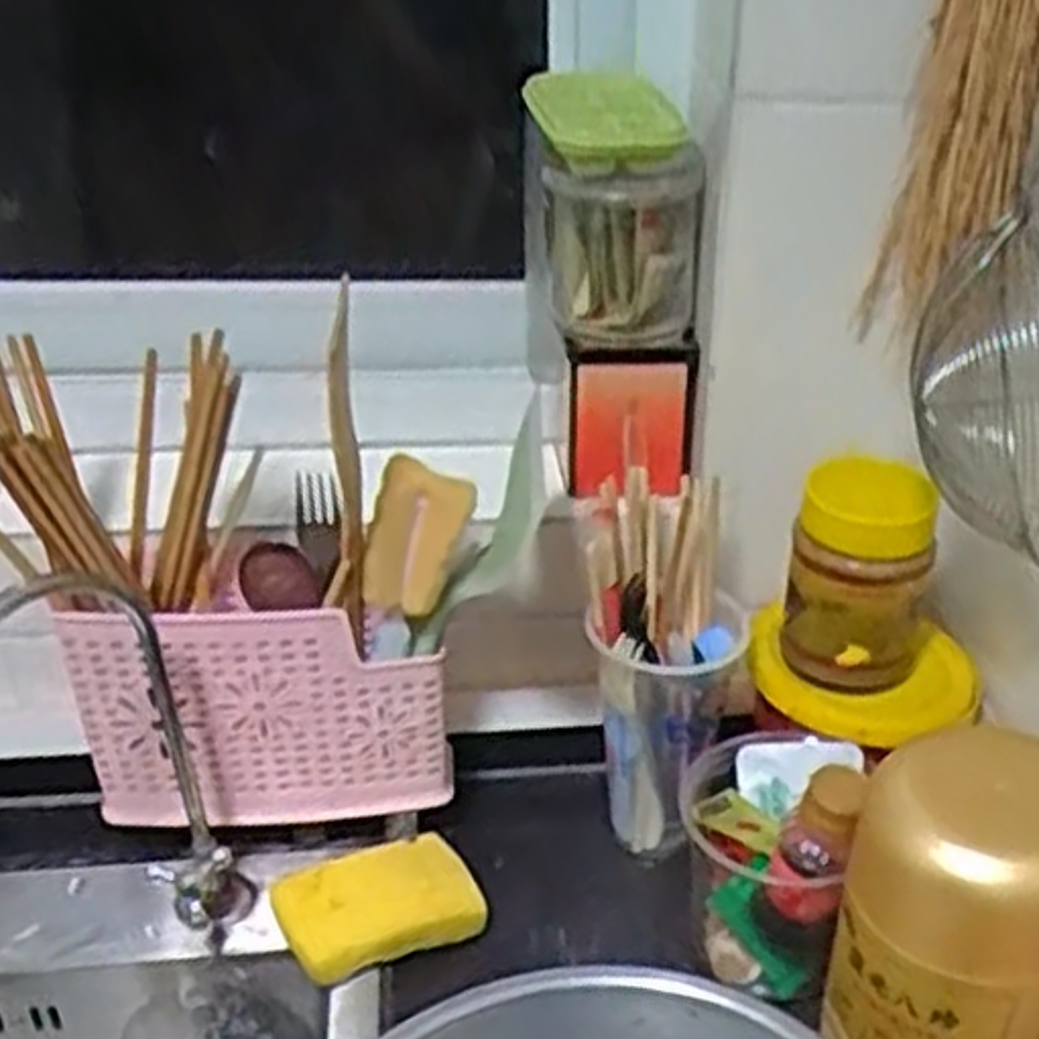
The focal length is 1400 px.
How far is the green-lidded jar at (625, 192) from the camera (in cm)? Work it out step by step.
Endpoints: (611, 69), (625, 346)
Physical size ≈ 15.2 cm
Size in pixels = √((625 − 611)² + (346 − 69)²) = 277 px
Distance = focal length × physical size ÷ size in pixels = 1400 × 15.2 ÷ 277 = 76.8 cm
